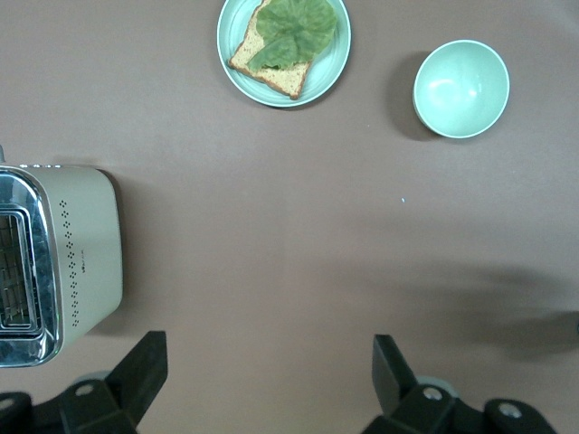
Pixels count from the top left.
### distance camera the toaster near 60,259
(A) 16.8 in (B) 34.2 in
(A)

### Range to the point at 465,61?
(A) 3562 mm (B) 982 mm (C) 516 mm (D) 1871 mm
(C)

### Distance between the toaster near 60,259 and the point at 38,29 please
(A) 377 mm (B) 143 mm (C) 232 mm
(A)

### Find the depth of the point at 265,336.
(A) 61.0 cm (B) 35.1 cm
(A)

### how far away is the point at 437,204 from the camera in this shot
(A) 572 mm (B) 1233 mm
(A)

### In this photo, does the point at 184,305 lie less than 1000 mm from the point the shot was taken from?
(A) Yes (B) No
(A)

